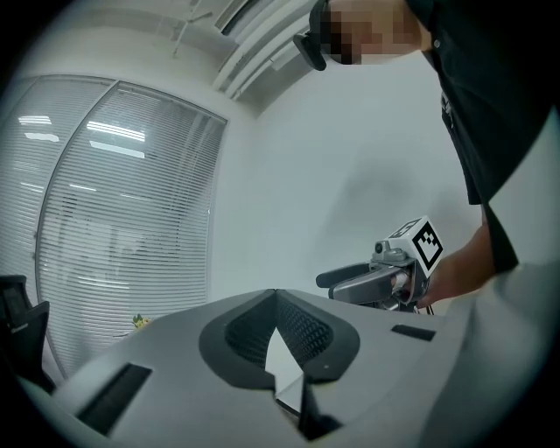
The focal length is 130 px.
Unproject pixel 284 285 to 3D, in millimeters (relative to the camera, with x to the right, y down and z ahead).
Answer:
(28, 345, 695)

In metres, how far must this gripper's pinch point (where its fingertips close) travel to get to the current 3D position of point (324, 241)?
0.52

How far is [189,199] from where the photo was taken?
75.2 cm

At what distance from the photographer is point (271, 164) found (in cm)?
93.0

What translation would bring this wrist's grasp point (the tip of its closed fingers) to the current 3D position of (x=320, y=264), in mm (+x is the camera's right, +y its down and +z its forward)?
(180, 135, 469)

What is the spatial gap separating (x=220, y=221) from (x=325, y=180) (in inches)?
28.35

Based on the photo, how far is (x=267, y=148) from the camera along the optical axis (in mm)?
1008

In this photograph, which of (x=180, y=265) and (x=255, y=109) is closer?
(x=180, y=265)

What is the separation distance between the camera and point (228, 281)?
0.84m

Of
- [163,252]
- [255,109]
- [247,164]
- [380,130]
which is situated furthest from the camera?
[255,109]

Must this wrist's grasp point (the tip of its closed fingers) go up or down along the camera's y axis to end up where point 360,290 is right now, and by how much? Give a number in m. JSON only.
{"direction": "down", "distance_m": 0.030}

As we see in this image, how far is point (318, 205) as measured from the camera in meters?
0.63

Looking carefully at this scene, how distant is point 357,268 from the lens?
215 millimetres

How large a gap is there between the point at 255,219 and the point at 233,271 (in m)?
0.41

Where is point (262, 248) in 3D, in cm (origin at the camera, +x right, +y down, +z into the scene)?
(-11.1, 15.9, 85.6)

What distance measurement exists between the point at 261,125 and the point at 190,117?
0.68 metres

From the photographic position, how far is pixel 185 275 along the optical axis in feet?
2.18

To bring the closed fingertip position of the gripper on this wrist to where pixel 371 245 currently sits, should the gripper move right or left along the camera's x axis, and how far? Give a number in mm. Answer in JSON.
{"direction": "right", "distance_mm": 346}

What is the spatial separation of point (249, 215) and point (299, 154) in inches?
22.48

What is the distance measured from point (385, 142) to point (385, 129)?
0.241ft

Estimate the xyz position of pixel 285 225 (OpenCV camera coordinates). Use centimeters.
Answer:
(3.4, 0.8, 75.5)

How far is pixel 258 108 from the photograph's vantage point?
130.9 cm

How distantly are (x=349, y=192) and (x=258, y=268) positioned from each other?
2.319 ft

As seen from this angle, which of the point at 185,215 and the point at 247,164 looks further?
the point at 247,164

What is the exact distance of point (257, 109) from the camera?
1.33 m

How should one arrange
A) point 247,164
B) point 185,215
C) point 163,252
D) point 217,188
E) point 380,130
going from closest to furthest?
point 380,130 < point 163,252 < point 185,215 < point 217,188 < point 247,164

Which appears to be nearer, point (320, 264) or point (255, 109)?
point (320, 264)
